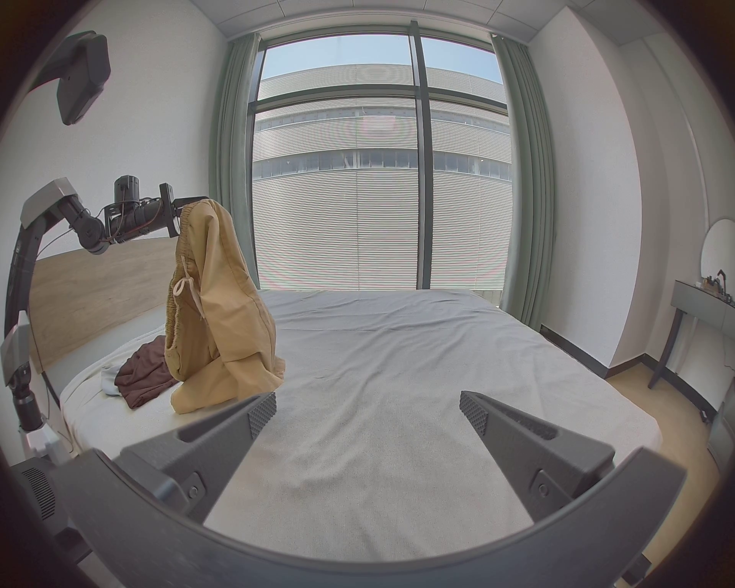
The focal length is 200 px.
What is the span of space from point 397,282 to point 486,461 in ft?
4.706

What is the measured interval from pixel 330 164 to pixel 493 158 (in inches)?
52.49

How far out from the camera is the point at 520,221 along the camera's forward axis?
122.9 centimetres

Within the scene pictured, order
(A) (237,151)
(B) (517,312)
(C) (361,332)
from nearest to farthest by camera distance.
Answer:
(C) (361,332)
(A) (237,151)
(B) (517,312)

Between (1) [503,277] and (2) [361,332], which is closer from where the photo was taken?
(2) [361,332]

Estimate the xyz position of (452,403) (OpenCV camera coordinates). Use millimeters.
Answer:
(207, 262, 418)

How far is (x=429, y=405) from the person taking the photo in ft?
1.387

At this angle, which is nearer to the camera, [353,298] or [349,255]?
[353,298]

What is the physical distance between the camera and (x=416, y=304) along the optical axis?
1.139 meters

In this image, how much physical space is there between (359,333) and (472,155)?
159.6 cm

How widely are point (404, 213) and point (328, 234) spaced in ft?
2.071

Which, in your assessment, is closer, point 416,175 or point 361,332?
point 361,332

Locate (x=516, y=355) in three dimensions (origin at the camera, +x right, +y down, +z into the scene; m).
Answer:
(0.531, 0.216, 0.581)

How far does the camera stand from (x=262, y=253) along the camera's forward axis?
5.100 feet

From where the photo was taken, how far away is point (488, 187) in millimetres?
1307

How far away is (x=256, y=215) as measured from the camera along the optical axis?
1478mm

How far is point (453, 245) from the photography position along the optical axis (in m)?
1.433

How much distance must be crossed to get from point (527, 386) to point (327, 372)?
585 mm

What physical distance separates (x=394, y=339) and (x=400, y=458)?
471 millimetres

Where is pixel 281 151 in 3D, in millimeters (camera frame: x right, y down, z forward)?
(-706, -1190, 1349)

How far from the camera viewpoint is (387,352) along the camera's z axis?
66.4cm

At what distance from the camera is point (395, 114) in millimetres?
1275

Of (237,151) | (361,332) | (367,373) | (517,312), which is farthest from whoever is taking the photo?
(517,312)
